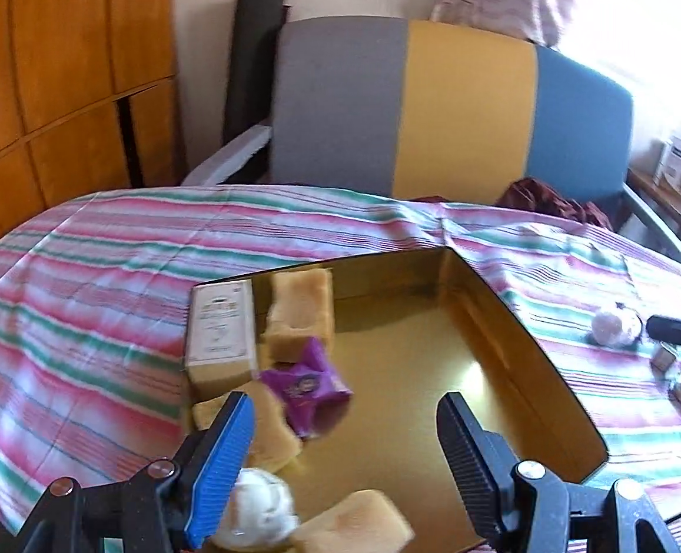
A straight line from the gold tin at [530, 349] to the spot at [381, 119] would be 838 mm long.
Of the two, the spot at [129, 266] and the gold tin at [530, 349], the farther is the spot at [129, 266].
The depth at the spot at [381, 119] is 943 mm.
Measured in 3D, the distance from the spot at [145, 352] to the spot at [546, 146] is 1069 mm.
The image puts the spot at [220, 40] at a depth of 1104 mm.
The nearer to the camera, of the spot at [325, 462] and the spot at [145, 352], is the spot at [325, 462].
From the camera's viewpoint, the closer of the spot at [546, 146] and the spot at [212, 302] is the spot at [212, 302].
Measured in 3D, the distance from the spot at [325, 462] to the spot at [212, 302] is 164 mm.
